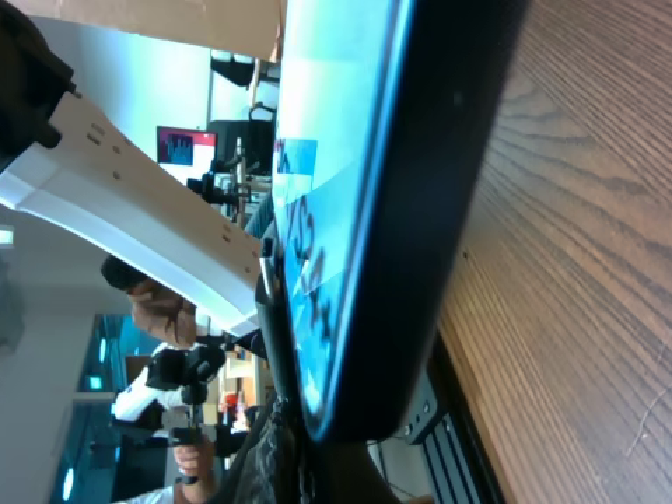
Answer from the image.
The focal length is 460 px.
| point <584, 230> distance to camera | 26cm |
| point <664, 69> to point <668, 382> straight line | 15cm |
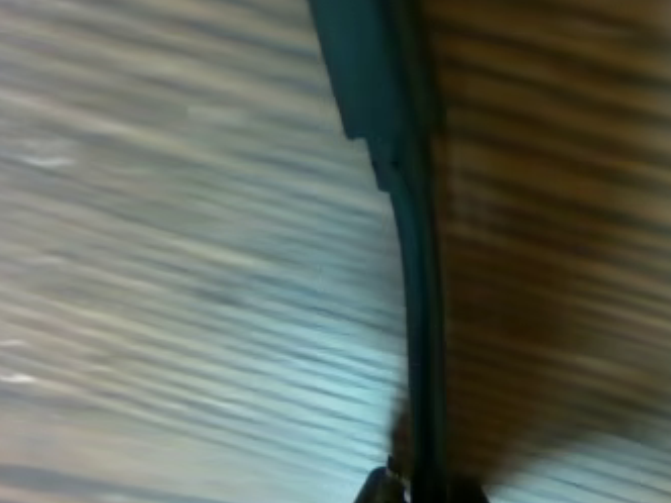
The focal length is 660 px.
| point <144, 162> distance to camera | 9cm |
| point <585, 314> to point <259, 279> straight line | 4cm |
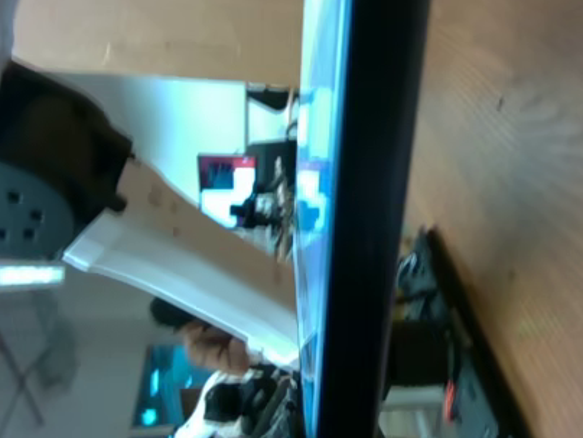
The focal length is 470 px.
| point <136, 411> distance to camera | 449cm |
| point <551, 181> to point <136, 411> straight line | 484cm |
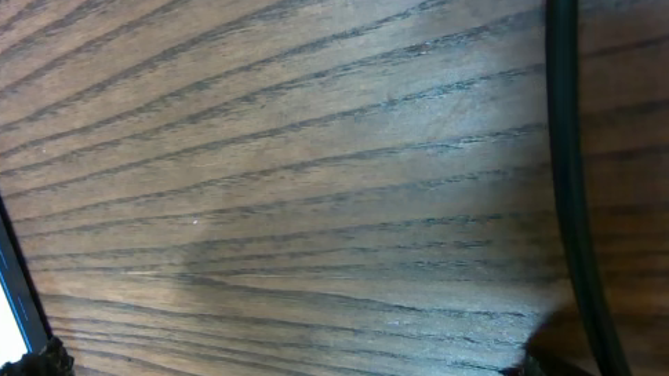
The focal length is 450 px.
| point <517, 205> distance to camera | 9cm |
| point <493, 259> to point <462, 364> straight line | 3cm |
